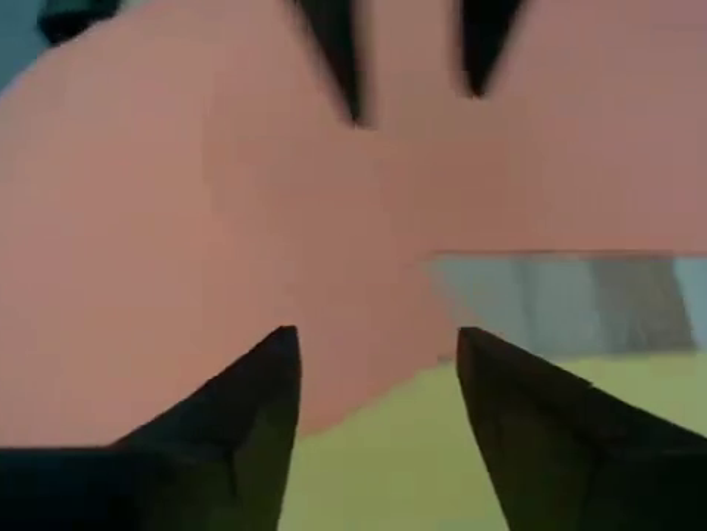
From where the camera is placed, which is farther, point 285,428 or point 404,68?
point 404,68

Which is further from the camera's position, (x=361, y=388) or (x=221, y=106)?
(x=221, y=106)

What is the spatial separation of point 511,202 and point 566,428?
0.553 feet

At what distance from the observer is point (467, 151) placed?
236 millimetres

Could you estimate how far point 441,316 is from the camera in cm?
20.2

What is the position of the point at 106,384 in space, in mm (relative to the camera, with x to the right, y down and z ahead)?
(-110, 53, 209)

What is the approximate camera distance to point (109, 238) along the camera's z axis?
0.798 feet

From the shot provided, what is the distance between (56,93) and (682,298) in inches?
14.15

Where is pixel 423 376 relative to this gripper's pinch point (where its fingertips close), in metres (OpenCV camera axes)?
(0.020, 0.026, 0.083)

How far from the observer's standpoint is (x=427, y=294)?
0.680ft

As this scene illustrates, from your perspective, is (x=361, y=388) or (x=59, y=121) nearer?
(x=361, y=388)

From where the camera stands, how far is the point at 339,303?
0.692ft

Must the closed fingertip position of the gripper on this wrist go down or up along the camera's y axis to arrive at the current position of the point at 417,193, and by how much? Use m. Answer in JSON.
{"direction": "up", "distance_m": 0.053}

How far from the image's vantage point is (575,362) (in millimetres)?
187

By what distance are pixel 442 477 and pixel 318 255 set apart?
0.107m

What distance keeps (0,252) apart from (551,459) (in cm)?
28.5

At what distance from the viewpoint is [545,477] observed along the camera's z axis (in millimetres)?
71

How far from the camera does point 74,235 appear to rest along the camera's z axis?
24.7 cm

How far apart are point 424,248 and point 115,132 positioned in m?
0.196

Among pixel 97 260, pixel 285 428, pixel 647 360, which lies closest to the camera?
pixel 285 428

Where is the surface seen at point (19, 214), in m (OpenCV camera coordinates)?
(-0.185, -0.028, 0.259)

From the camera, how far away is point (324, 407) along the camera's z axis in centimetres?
19.3

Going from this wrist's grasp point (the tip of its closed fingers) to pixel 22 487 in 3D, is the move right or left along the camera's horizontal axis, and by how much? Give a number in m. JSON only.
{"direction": "left", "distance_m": 0.031}

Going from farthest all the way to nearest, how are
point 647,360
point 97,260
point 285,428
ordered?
point 97,260 > point 647,360 > point 285,428

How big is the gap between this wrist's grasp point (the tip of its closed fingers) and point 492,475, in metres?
0.034

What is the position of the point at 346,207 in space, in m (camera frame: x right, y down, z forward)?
(-0.003, -0.028, 0.232)

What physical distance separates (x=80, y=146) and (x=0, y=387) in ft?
0.458
